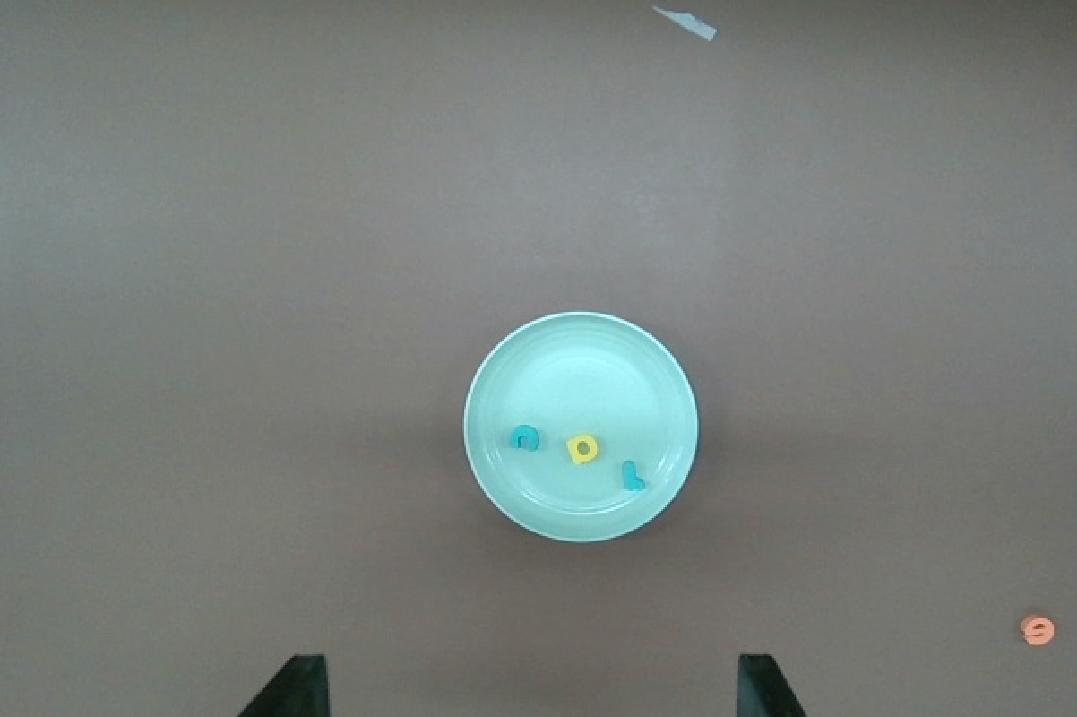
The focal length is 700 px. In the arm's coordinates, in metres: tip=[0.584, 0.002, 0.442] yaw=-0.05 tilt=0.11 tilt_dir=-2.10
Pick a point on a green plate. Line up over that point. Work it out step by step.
Green plate: pixel (585, 362)
Where the gripper would land: (593, 384)
Gap right in the image ≈ -0.006 m
Gap up in the image ≈ 0.019 m
Image right, in the arm's axes = (cos(yaw), sin(yaw)) = (cos(-0.05), sin(-0.05)) = (0.999, -0.050)
Image up, in the arm's axes = (-sin(yaw), cos(yaw)) = (0.050, 0.999)
Move = gap right × image right + gap up × image up = -0.006 × (0.999, -0.050) + 0.019 × (0.050, 0.999) = (-0.005, 0.019) m
New position = tip + move = (0.584, 0.002) + (-0.005, 0.019) = (0.579, 0.021) m
Length of the move = √((-0.005)² + 0.019²) = 0.01965 m
Lined up before the move (within 0.02 m)? 0.01965 < 0.02, so yes
